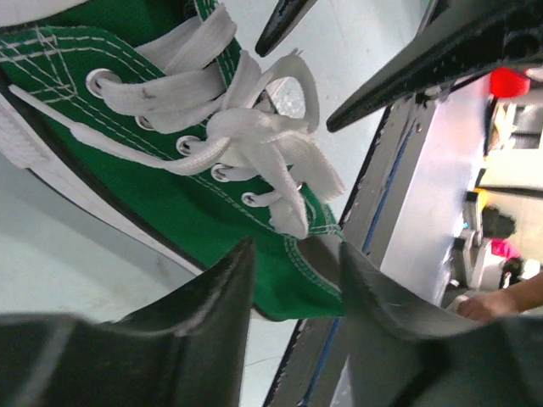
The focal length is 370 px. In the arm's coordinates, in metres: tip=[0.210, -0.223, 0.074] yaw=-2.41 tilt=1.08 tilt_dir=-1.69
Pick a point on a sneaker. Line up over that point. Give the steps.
Sneaker: at (108, 88)
Where the gripper would land: (239, 232)
Gap right in the picture ≈ -0.056 m
Gap up in the picture ≈ 0.061 m
Picture right, in the arm's axes = (cos(yaw), sin(yaw)) = (cos(-2.41), sin(-2.41)) = (-0.744, -0.668)
Picture up, in the arm's axes = (-sin(yaw), cos(yaw)) = (0.668, -0.744)
Move = gap right · picture right + gap up · picture up = -0.056 · (-0.744, -0.668) + 0.061 · (0.668, -0.744) = (0.082, -0.008) m
Goal = tip + move = (0.210, -0.223) + (0.082, -0.008) = (0.292, -0.231) m
Length of the move = √(0.082² + (-0.008)²) = 0.082 m
Lined up before moving (within 0.02 m)? 0.082 ≥ 0.02, so no
